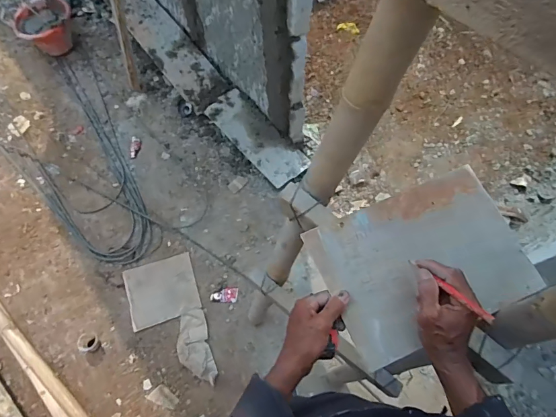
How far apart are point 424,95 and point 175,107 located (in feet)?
4.25

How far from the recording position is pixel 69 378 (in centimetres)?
144.5

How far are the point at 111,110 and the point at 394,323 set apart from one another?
182.4 cm

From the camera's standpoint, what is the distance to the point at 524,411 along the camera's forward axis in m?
1.49

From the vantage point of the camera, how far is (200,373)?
1.45m

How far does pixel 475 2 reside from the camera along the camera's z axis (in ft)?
0.98

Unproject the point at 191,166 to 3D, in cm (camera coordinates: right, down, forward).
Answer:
(-41.4, -20.2, 183.4)

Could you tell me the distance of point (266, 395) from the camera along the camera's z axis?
52.0 cm

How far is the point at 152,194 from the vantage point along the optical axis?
1758 millimetres

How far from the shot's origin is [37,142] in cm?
185.0

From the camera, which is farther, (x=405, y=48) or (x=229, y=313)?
(x=229, y=313)

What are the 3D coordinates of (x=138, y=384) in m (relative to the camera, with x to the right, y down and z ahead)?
(-0.531, 0.667, 1.446)

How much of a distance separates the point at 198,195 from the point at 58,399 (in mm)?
947

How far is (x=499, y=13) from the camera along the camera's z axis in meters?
0.29

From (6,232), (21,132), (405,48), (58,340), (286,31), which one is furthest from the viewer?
(21,132)

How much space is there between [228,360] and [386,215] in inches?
41.87

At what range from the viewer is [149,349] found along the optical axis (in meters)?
1.50

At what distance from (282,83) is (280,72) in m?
0.04

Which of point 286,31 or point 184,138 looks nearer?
point 286,31

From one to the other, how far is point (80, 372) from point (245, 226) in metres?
0.86

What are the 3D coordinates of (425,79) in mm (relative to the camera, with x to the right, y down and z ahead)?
(796, -697, 2084)

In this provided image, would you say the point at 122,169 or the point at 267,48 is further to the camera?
the point at 122,169

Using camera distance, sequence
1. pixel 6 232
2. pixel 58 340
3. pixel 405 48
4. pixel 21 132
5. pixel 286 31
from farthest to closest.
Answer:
pixel 21 132, pixel 6 232, pixel 58 340, pixel 286 31, pixel 405 48
